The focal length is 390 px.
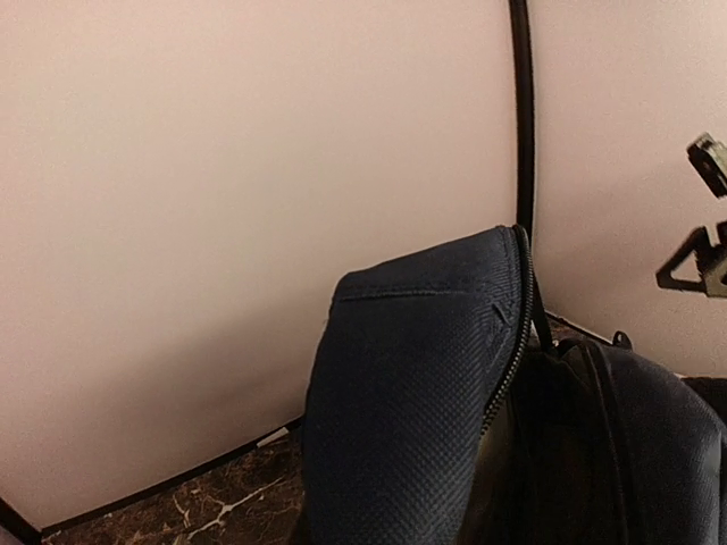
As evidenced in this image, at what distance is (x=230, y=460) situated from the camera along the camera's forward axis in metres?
0.586

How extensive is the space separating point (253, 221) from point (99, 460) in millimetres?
450

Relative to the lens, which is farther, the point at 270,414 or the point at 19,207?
the point at 270,414

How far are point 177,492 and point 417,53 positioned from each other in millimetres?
812

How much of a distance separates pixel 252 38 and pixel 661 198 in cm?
72.8

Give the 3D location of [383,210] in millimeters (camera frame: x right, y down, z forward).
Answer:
(48, -103, 625)

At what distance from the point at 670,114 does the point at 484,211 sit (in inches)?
17.01

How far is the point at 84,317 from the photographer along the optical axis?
0.416 meters

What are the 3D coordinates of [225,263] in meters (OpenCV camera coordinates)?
(-0.173, -0.014, 0.507)

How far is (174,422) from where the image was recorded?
1.744ft

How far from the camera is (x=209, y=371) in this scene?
0.542m

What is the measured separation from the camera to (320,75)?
49.1 centimetres

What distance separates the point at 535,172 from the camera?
792 millimetres

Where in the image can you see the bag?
(420, 386)

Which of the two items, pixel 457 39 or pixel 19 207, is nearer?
pixel 19 207

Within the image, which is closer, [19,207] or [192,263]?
[19,207]

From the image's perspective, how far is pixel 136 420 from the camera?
49.5 cm

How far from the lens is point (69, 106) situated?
0.332 m
